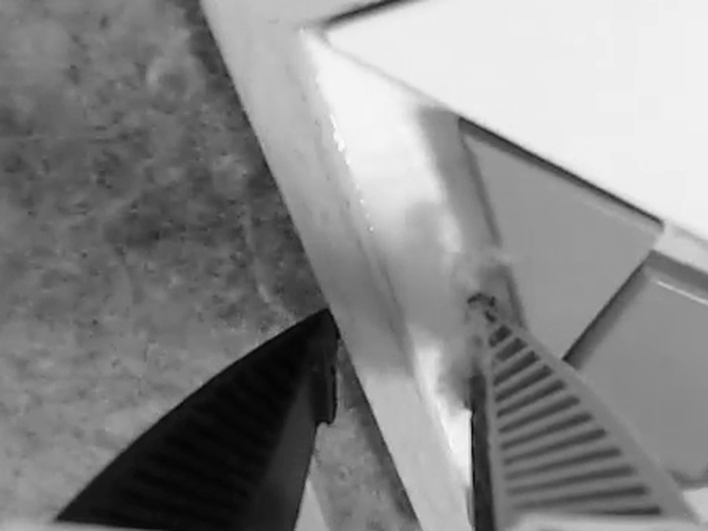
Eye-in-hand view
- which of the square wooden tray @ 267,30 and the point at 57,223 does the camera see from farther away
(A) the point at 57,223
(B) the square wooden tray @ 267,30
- A
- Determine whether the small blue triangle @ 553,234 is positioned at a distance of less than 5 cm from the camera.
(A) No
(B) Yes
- A
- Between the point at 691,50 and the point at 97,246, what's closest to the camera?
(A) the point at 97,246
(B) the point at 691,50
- B
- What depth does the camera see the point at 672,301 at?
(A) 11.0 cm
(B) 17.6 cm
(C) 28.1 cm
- A
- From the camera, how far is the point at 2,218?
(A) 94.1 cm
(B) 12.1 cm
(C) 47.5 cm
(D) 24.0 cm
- B
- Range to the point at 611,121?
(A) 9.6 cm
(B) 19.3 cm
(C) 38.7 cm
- A
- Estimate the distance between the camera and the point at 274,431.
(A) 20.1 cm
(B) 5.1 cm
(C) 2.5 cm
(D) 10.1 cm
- D
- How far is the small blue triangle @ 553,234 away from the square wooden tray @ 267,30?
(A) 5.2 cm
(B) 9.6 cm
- A
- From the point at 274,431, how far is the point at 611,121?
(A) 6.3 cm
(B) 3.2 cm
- A
